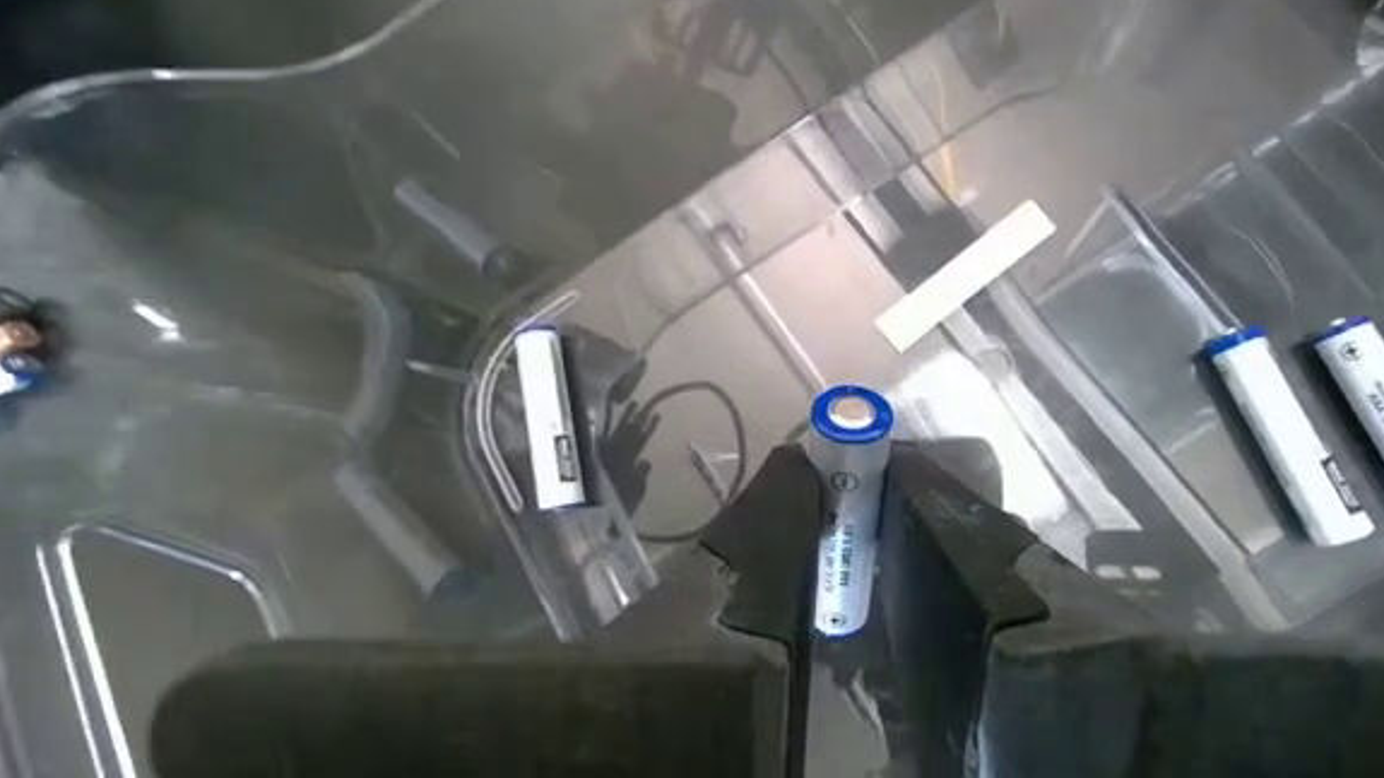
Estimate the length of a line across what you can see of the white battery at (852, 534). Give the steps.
Physical size ~ 3.5 cm
Edges: (852, 384), (852, 634)
Size in the image = 634 - 384 = 250 px
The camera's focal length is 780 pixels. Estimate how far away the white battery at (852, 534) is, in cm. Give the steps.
Distance = focal length * physical size / size in the image = 780 * 3.5 / 250 = 10.9 cm
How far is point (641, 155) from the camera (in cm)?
21.2
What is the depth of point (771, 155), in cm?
20.3
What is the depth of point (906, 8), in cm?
20.5
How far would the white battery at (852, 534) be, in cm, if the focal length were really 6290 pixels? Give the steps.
Distance = focal length * physical size / size in the image = 6290 * 3.5 / 250 = 88.1 cm
